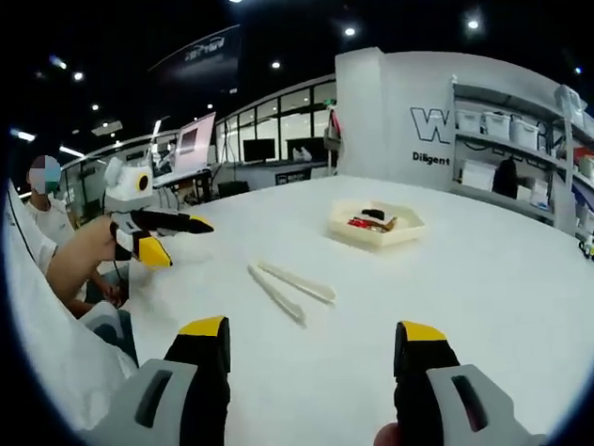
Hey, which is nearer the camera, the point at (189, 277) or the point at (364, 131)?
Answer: The point at (189, 277) is closest.
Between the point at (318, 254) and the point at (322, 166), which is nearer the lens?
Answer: It's the point at (318, 254).
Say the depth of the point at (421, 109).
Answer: Its depth is about 6.3 ft.
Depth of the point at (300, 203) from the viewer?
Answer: 2.0 ft.
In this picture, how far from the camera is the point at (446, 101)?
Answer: It's about 5.4 ft away.
